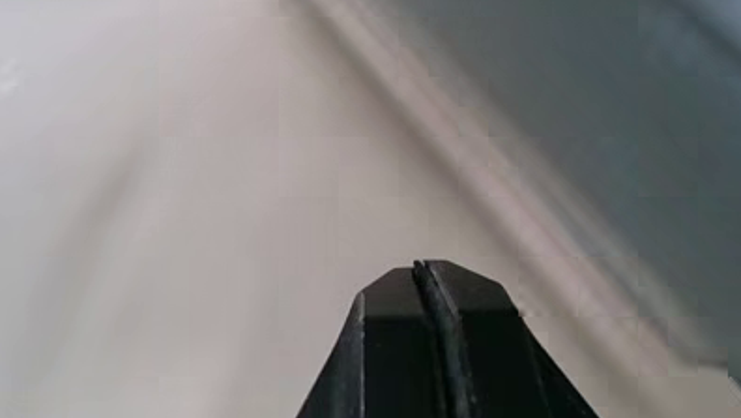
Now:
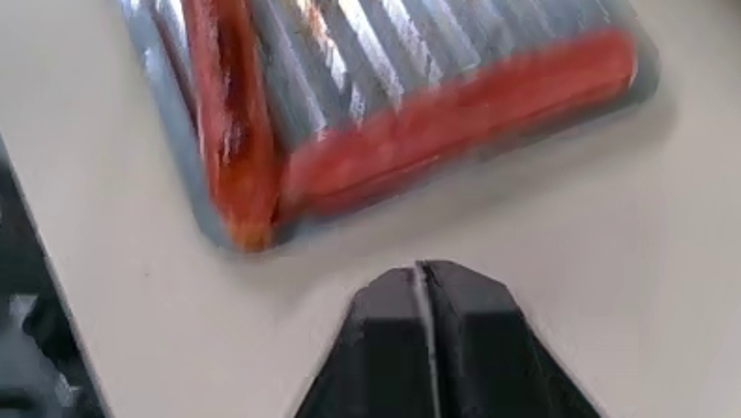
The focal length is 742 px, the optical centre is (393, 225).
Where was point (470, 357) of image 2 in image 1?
on the gripper
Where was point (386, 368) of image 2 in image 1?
on the gripper
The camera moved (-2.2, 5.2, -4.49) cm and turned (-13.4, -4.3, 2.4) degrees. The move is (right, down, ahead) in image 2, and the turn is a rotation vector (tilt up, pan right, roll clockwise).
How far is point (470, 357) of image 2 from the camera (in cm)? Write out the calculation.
In image 1: it moves with the camera, so can't triangulate
Estimated depth ≈ 7.0 cm
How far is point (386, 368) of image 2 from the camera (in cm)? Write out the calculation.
In image 1: it moves with the camera, so can't triangulate
Estimated depth ≈ 7.0 cm
